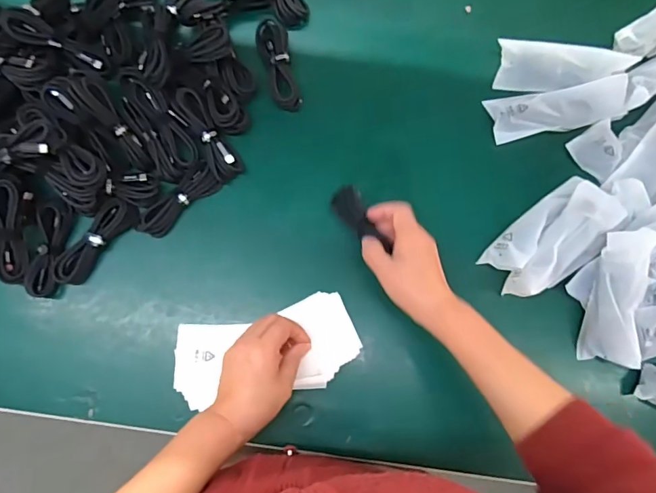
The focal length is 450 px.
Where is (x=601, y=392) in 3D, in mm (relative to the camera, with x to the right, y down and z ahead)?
(318, 171, 527)

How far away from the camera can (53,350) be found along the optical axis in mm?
503

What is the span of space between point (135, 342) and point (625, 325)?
542mm

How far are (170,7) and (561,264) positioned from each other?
54.0 cm

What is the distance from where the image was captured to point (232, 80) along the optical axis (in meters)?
0.549

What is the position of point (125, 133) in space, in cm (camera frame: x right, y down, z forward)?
(-22.7, -12.6, 51.1)

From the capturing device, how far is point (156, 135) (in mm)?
524

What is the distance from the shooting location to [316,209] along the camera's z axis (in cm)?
53.7

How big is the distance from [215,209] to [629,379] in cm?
52.2

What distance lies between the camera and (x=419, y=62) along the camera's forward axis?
58.1 cm

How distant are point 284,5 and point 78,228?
36.1 centimetres

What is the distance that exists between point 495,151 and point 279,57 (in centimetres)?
28.0

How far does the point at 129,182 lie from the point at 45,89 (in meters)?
0.122

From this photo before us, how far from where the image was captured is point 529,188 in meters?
0.548

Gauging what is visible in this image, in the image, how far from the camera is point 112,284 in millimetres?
517

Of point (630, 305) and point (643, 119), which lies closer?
point (630, 305)

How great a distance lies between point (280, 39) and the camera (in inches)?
21.79

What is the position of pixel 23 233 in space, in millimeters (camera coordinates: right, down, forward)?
(-334, -14, 492)

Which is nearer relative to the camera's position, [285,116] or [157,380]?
[157,380]

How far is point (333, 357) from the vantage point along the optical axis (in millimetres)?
503
